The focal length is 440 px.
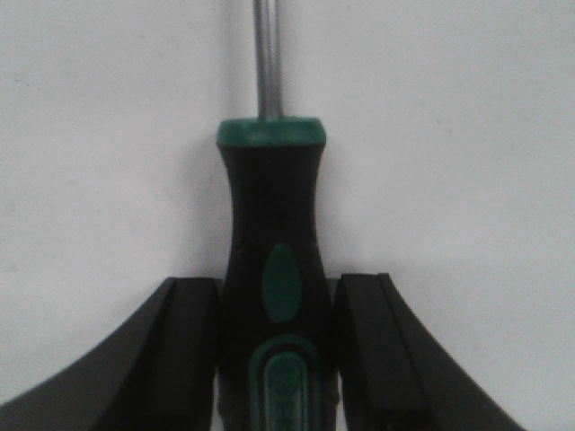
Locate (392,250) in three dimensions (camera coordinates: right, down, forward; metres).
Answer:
(0.031, 0.015, 0.120)

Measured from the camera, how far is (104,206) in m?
0.112

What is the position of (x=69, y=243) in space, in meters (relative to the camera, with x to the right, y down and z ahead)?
(-0.053, 0.012, 0.113)

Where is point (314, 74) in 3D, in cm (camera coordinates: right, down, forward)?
(0.9, -3.0, 11.0)

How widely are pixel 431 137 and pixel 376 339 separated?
0.058 metres

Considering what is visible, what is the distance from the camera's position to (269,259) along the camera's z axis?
0.314 ft

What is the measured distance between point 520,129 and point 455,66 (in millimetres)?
25

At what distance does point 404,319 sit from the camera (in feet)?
0.289

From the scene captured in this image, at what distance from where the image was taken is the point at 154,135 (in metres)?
0.110

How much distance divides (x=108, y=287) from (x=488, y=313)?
0.104m

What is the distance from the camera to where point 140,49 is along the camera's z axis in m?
0.105

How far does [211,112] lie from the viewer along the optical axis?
0.109 meters

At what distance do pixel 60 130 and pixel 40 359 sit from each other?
6.0cm

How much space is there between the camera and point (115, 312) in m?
0.116

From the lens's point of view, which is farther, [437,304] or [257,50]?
[437,304]

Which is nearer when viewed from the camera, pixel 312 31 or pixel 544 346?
pixel 312 31

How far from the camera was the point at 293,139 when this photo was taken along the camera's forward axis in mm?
92

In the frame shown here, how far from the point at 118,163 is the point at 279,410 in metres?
0.069

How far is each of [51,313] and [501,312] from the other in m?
0.122

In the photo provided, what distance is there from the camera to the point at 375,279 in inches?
3.96

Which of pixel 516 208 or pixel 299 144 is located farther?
pixel 516 208
